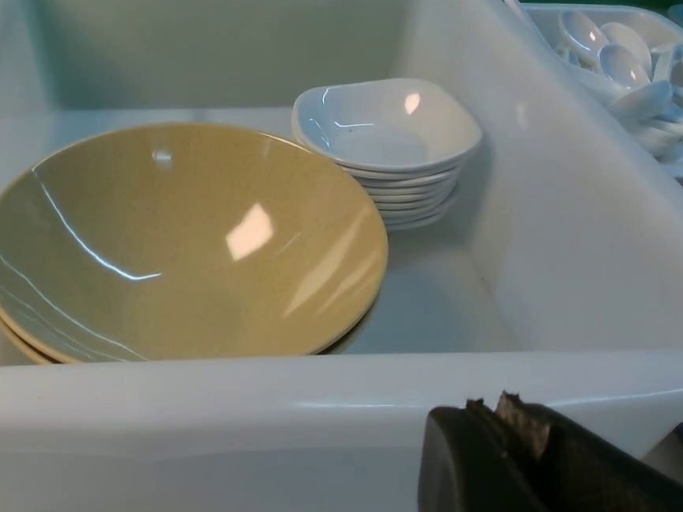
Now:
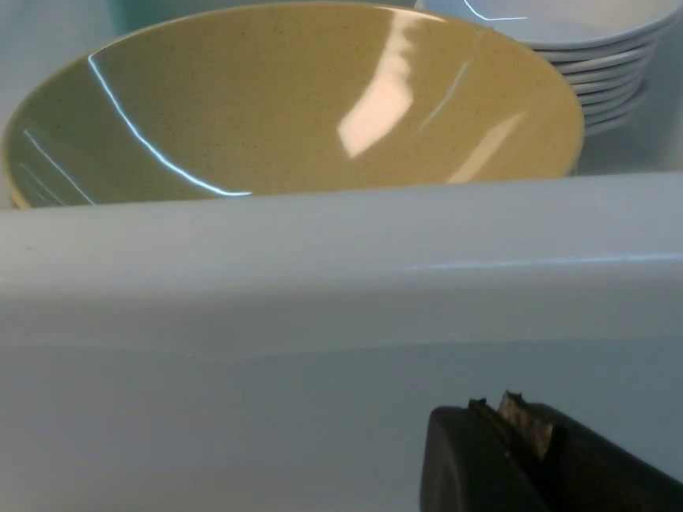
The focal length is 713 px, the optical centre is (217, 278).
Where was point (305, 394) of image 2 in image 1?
[198, 461]
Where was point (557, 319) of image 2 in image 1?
[329, 437]
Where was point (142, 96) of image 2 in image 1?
[78, 199]
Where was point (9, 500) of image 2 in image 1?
out of view
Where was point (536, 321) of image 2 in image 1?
[318, 438]
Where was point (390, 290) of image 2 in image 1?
[242, 425]
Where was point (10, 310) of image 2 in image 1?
[29, 437]
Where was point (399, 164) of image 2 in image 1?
[273, 257]
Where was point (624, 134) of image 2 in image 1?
[444, 220]
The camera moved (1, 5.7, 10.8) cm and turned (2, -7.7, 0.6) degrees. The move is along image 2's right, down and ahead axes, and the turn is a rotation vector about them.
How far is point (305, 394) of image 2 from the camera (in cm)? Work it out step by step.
Same point in image 1: (198, 461)
Lens distortion: small
Without the rotation = (198, 461) rotated by (-2, 7.7, -0.6) degrees = (297, 489)
Disparity in y = 489 - 394 = 95 px
Pixels from centre = 489 - 278 = 211 px
Depth = (focal length * move down - pixels from centre * move ahead) / disparity = (713 * 5.7 - 211 * 10.8) / 95 = (4064.1 - 2278.8) / 95 = 1785.3 / 95 = 18.8 cm
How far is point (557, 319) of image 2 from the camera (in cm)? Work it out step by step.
Same point in image 1: (329, 437)
Lens distortion: small
Without the rotation = (329, 437) rotated by (-2, 7.7, -0.6) degrees = (433, 467)
Disparity in y = 467 - 319 = 148 px
Pixels from centre = 467 - 278 = 189 px
Depth = (focal length * move down - pixels from centre * move ahead) / disparity = (713 * 5.7 - 189 * 10.8) / 148 = (4064.1 - 2041.2) / 148 = 2022.9 / 148 = 13.7 cm
